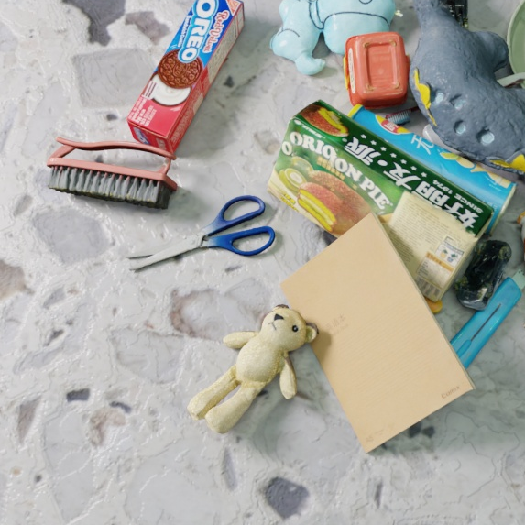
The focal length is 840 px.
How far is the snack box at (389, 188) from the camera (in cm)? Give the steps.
Edge pixels: (282, 140), (467, 258)
Actual size across the line of sight ~ 24.5 cm
Size in the image = sqrt((467 - 282)**2 + (258 - 140)**2) = 219 px
Distance = focal length * actual size / size in the image = 840 * 24.5 / 219 = 94.0 cm
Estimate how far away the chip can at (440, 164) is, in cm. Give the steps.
Edge pixels: (353, 105), (496, 225)
Actual size across the line of sight ~ 21.8 cm
Size in the image = sqrt((496 - 353)**2 + (225 - 105)**2) = 187 px
Distance = focal length * actual size / size in the image = 840 * 21.8 / 187 = 97.9 cm
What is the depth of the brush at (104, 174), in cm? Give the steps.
Edge pixels: (46, 162), (177, 184)
Actual size across the line of sight ~ 15.2 cm
Size in the image = sqrt((177 - 46)**2 + (184 - 162)**2) = 133 px
Distance = focal length * actual size / size in the image = 840 * 15.2 / 133 = 96.0 cm
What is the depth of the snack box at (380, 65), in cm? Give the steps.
Edge pixels: (376, 32), (376, 108)
Actual size across the line of sight ~ 9.2 cm
Size in the image = 108 - 32 = 76 px
Distance = focal length * actual size / size in the image = 840 * 9.2 / 76 = 101.7 cm
